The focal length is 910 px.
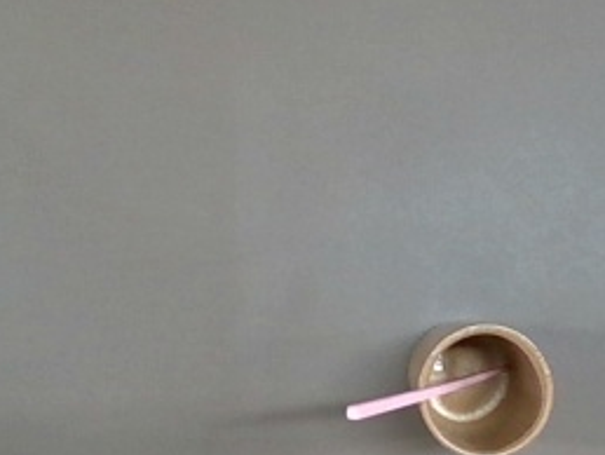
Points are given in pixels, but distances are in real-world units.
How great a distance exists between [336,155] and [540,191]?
150 millimetres

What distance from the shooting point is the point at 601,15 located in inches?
25.97

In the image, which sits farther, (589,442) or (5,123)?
(5,123)

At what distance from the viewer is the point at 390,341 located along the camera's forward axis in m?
0.658

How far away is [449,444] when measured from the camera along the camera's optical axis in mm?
592

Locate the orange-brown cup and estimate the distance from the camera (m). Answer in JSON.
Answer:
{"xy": [488, 395], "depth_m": 0.639}

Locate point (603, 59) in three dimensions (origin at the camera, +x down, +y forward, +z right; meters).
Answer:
(-0.120, 0.657, 0.219)

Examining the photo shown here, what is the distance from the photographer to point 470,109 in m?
0.664

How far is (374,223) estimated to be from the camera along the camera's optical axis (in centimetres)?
66.5

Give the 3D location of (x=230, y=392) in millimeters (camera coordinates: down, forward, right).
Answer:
(123, 666, -52)

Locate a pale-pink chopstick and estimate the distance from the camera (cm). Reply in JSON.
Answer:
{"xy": [399, 402], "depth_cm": 60.1}

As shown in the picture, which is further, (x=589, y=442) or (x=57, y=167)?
(x=57, y=167)

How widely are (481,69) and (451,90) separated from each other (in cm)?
2.7

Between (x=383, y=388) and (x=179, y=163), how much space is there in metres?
0.222

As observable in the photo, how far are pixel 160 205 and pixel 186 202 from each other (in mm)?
19

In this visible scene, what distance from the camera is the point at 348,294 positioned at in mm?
663

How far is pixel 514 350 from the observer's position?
60.0 centimetres

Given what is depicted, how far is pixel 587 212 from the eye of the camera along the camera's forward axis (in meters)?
0.651
